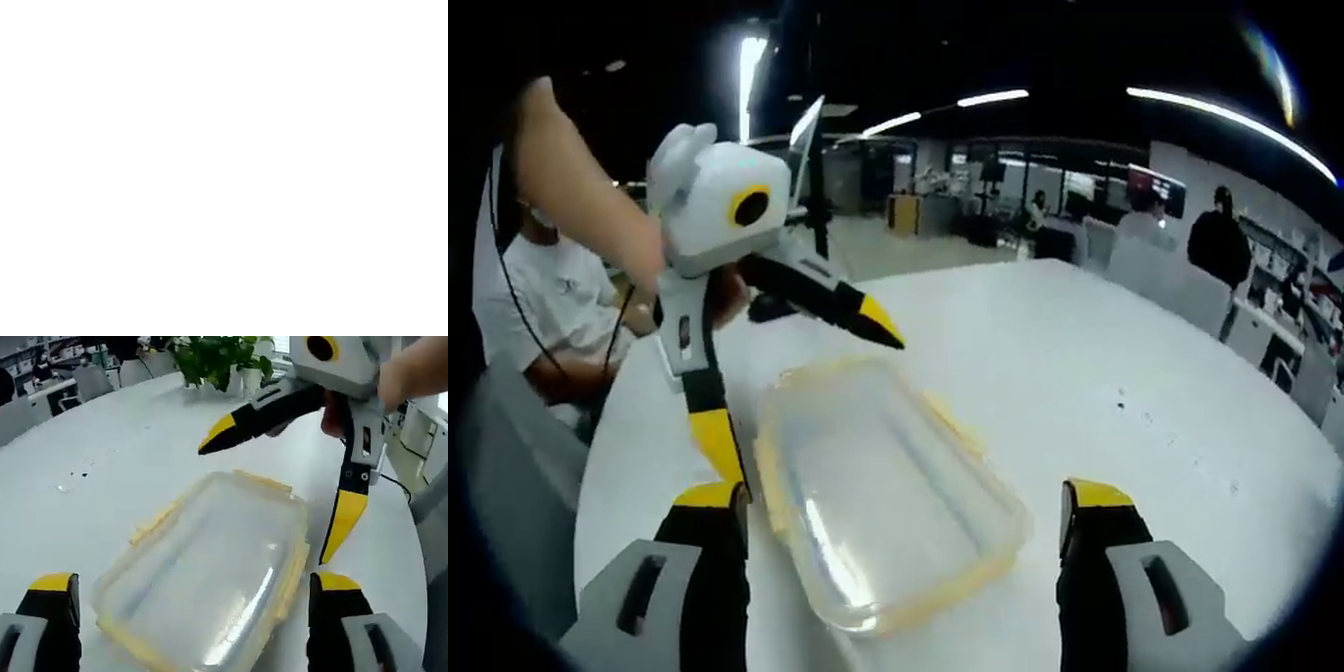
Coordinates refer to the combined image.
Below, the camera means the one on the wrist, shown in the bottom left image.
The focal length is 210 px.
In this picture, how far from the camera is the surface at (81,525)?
The z-distance from the camera to the surface at (81,525) is 9.1 inches.
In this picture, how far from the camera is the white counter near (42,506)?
The z-distance from the camera to the white counter near (42,506) is 9.7 inches.
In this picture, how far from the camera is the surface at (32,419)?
The z-distance from the camera to the surface at (32,419) is 21.8 inches.
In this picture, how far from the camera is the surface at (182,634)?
The z-distance from the camera to the surface at (182,634) is 6.0 inches.
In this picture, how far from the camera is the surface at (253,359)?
The z-distance from the camera to the surface at (253,359) is 23.3 inches.
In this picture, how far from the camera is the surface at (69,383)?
The z-distance from the camera to the surface at (69,383) is 77.9 inches.
